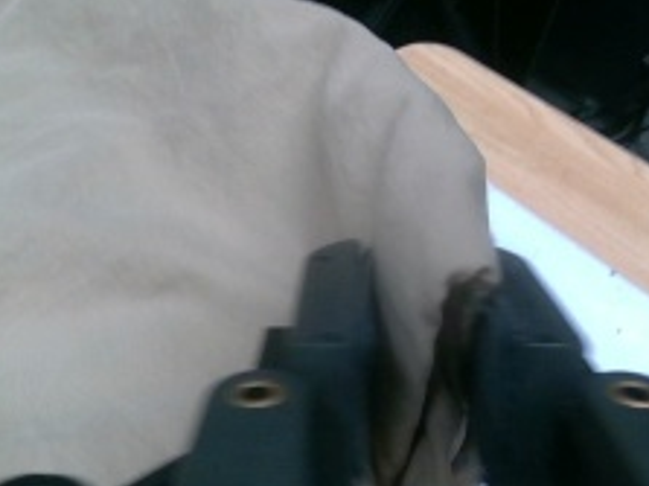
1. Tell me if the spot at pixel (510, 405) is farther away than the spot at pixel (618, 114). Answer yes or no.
no
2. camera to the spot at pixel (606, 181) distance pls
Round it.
About 32cm from the camera.
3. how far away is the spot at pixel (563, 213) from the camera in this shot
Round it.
30cm, roughly.
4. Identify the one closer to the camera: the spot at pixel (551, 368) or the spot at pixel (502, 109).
Should be the spot at pixel (551, 368).
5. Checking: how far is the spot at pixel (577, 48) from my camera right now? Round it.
Depth: 120cm.
